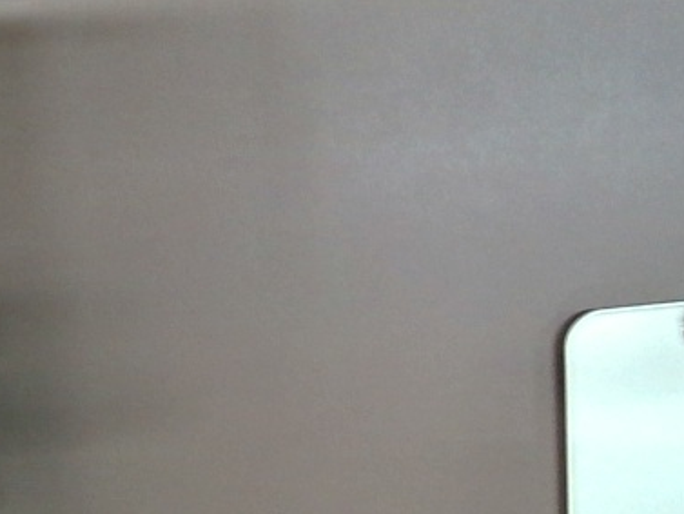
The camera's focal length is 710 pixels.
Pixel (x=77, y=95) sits 558 mm from the camera.
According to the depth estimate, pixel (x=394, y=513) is 632 mm from the camera.
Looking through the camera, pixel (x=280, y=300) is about 598 mm away.
